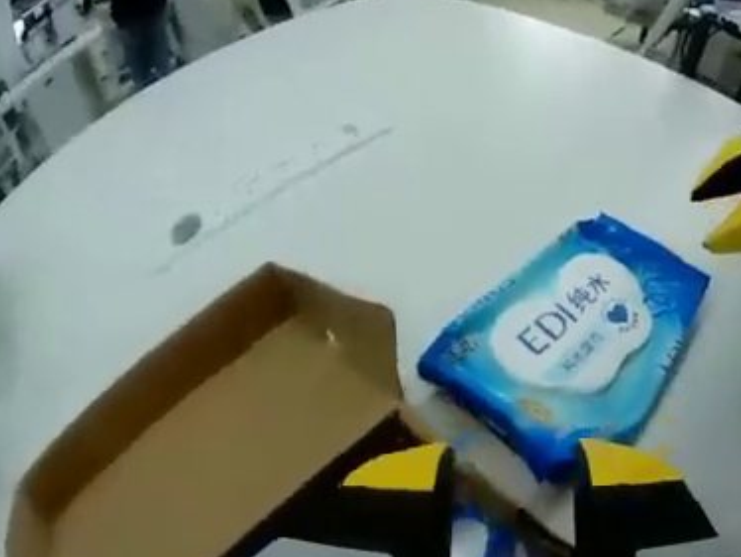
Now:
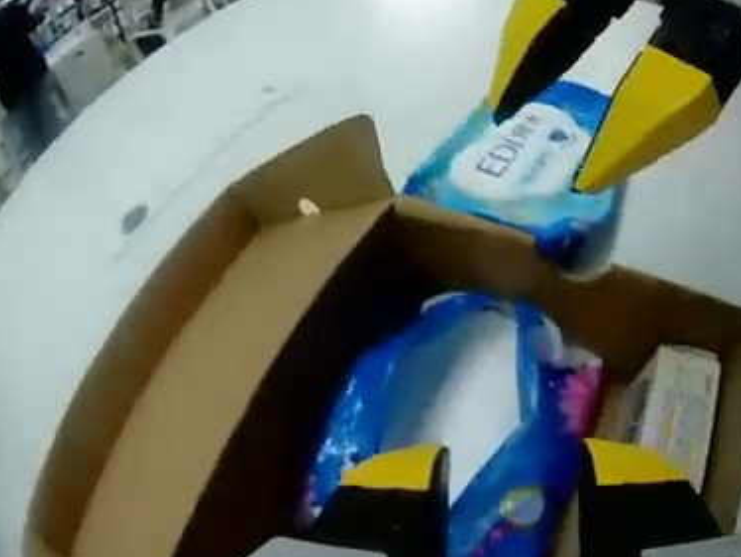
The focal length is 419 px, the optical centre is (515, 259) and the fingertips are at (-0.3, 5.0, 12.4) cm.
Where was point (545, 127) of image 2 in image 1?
[609, 298]
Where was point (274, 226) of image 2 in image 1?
[305, 325]
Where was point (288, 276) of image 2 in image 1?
[301, 408]
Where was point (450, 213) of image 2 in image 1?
[459, 422]
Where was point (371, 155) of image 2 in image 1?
[387, 356]
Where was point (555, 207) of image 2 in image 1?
[584, 408]
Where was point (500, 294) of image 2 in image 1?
[484, 509]
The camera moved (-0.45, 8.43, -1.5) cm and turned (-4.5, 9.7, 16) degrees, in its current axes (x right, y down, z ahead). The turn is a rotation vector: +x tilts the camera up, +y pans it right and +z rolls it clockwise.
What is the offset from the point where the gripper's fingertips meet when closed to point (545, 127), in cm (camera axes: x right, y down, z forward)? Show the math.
Match in image 1: (609, 298)
Lens distortion: small
Without the rotation = (609, 298) rotated by (4.5, -9.7, -16) degrees = (540, 248)
Shift in y = 248 − 127 = 121 px
Pixels from centre = 248 − 259 = -11 px
Depth = (focal length × move down − pixels from centre × move ahead) ÷ shift = (419 × 8.43 − (-11) × (-1.5)) ÷ 121 = (3532.17 − 16.5) ÷ 121 = 3515.67 ÷ 121 = 29.1 cm
Right of the camera ≈ 2.2 cm
Down from the camera ≈ -9.5 cm
From the fingertips = (right, down, depth) − fingertips = (2.2, -9.5, 29.1) − (-0.3, 5.0, 12.4) = (2.5, -14.5, 16.7) cm
Between the fingers? no
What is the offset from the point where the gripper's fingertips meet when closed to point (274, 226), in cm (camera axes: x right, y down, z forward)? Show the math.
Match in image 1: (305, 325)
Lens distortion: too large to triangulate
Depth by eye ≈ 23.5 cm
Right of the camera ≈ -15.3 cm
Down from the camera ≈ -2.1 cm
From the fingertips = (right, down, depth) − fingertips = (-15.3, -2.1, 23.5) − (-0.3, 5.0, 12.4) = (-15.0, -7.1, 11.1) cm
Between the fingers? no
